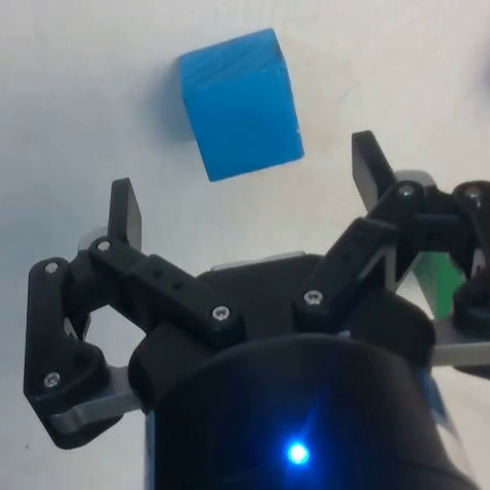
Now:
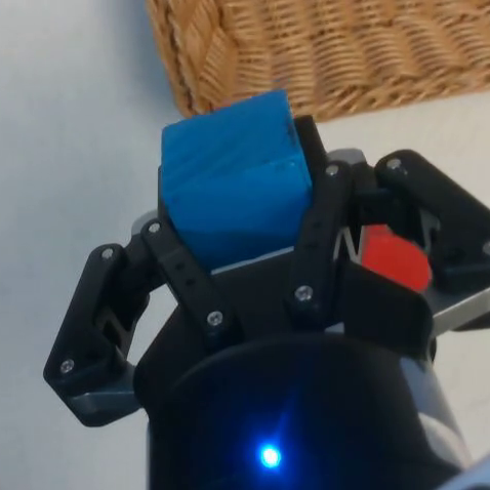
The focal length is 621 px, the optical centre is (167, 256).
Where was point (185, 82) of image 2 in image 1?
out of view
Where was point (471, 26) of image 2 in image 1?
out of view
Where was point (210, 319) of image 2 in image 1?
moved
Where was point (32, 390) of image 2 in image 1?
[22, 251]
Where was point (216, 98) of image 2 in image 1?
out of view
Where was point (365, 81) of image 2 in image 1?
out of view
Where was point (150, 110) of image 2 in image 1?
out of view
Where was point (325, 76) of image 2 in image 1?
out of view
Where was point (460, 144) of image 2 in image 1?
out of view
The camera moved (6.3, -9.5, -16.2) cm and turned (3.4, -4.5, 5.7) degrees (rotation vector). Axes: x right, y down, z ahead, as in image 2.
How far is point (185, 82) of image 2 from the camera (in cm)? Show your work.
Match in image 1: out of view, so can't triangulate
Depth by eye ≈ 34.5 cm
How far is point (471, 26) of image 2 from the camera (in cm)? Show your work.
Match in image 1: out of view, so can't triangulate
Depth by eye ≈ 36.3 cm
